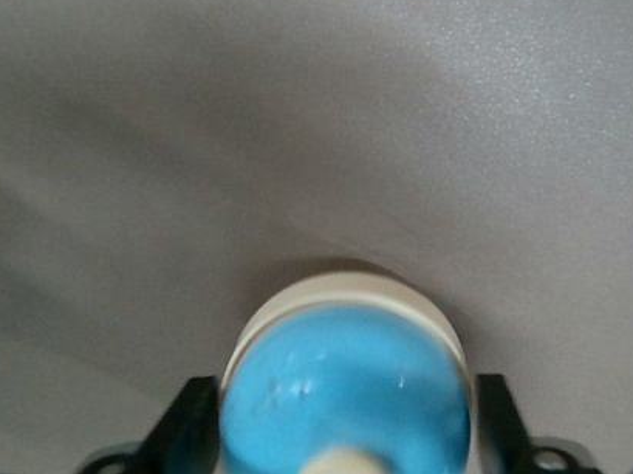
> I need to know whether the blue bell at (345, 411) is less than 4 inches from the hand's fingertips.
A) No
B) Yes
B
